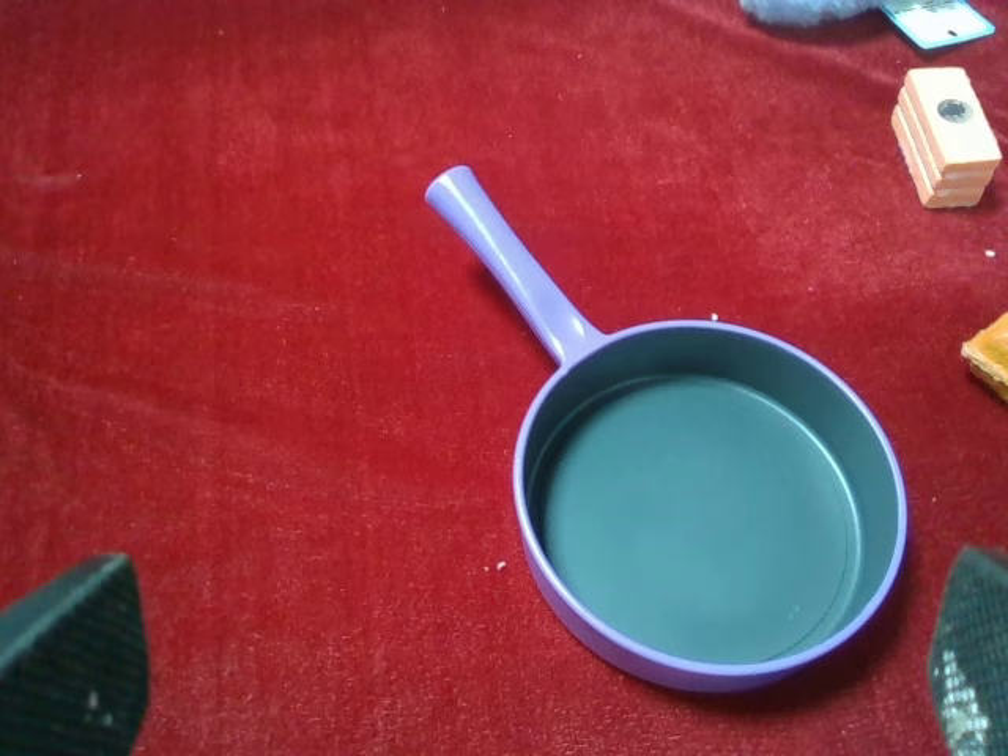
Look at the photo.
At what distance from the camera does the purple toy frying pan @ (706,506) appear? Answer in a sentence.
The range from the camera to the purple toy frying pan @ (706,506) is 38.7 centimetres.

